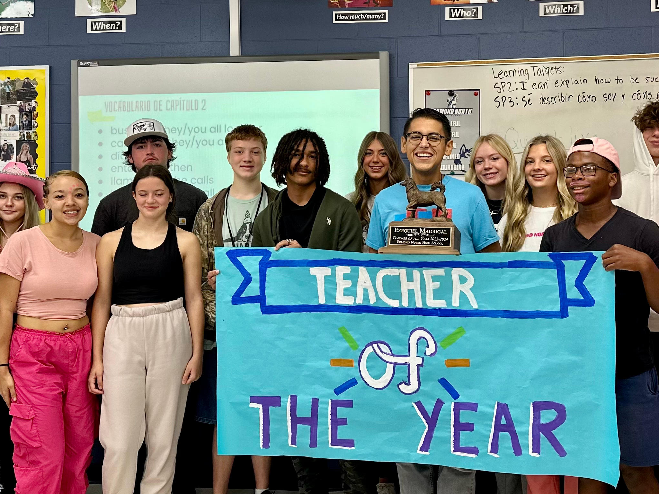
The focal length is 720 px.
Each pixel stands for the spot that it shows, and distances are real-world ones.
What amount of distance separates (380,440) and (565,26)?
7.55 feet

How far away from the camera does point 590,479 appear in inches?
92.8

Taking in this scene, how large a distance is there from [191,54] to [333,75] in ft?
2.68

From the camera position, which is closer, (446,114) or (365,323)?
(365,323)

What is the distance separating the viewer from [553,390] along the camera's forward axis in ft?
7.43

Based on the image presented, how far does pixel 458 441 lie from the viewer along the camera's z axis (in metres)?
2.37

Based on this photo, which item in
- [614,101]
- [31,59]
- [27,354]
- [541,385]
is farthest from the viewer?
[31,59]

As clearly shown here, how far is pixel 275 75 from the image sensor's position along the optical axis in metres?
3.79

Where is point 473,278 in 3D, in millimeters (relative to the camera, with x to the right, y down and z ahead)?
(477, 105, 2331)

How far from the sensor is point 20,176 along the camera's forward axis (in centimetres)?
312

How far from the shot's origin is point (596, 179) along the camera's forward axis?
2.18 metres

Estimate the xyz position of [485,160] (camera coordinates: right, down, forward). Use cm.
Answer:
(67, -37, 302)

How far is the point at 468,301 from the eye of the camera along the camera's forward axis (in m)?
2.34

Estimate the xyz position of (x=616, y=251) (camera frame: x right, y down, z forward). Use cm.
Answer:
(87, 1, 211)

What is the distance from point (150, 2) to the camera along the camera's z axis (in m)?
3.97

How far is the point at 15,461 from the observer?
2825 millimetres

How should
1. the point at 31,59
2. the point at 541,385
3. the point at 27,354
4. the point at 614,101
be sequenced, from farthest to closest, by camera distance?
1. the point at 31,59
2. the point at 614,101
3. the point at 27,354
4. the point at 541,385

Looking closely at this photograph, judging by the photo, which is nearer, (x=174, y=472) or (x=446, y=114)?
(x=174, y=472)

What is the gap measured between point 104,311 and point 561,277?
1764mm

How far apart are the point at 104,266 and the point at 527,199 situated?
1.70 metres

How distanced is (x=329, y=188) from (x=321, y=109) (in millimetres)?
639

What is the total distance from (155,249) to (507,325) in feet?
4.52

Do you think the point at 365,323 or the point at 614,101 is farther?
the point at 614,101
